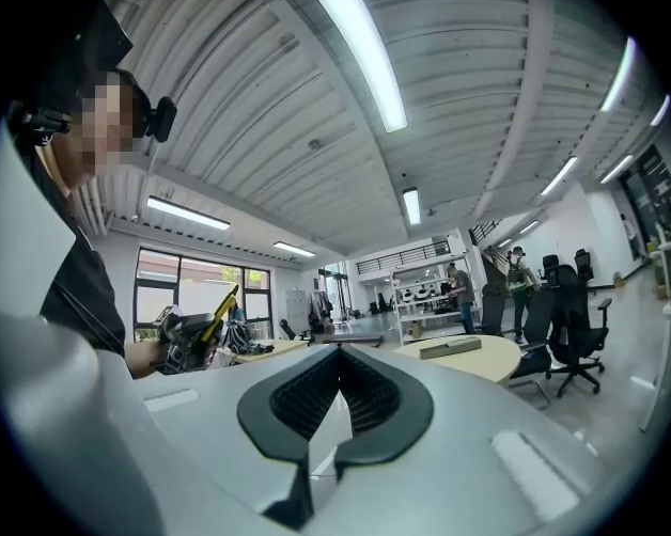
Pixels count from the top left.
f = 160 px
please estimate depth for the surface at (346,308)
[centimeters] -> About 632 cm.
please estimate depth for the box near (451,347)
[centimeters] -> About 95 cm.
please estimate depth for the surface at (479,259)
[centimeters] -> About 441 cm.
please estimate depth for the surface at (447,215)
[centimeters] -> About 343 cm.
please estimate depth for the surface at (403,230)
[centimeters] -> About 368 cm.
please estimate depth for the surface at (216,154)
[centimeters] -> About 133 cm.
